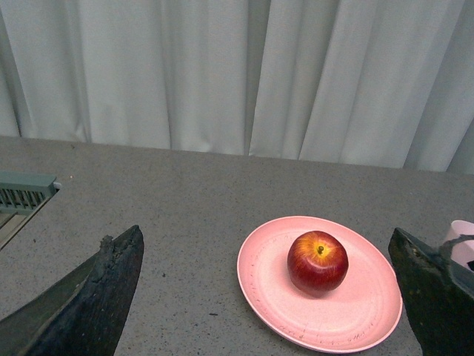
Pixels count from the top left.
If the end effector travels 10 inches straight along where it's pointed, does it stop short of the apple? No
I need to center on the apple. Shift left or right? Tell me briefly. Looks like right.
